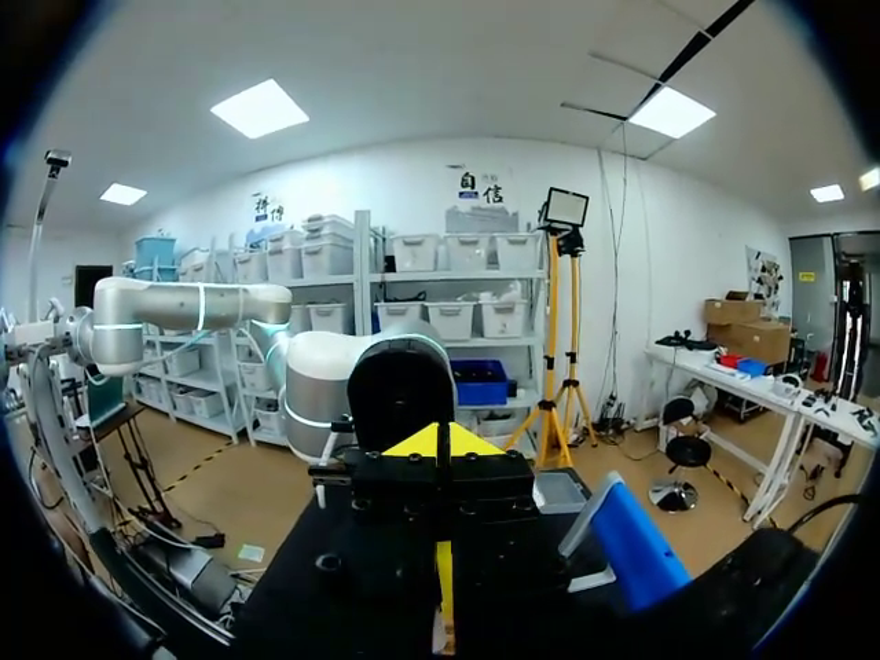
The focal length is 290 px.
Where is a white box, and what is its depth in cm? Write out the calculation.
Pixel: (450, 316)
Opposite edges: (450, 301), (450, 338)
Apparent size = 338 − 301 = 37 px
True size ≈ 22.5 cm
Distance from the camera = focal length × true size / apparent size = 290 × 22.5 / 37 = 176.4 cm
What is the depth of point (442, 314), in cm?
170.1
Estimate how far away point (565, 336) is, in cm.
224.1
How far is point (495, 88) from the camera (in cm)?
147.0
